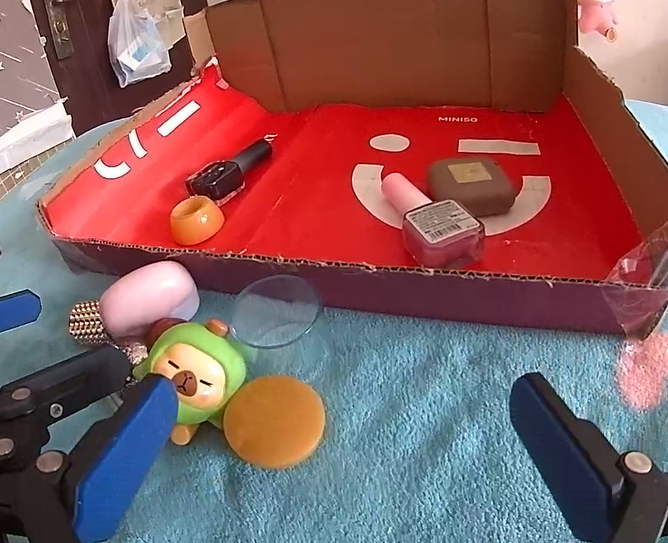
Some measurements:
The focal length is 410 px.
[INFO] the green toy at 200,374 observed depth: 14.1 centimetres
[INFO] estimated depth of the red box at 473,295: 14.9 centimetres
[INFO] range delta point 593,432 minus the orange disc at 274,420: -6.5 centimetres
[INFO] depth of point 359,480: 13.1 centimetres
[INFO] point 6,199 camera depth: 44.1 centimetres
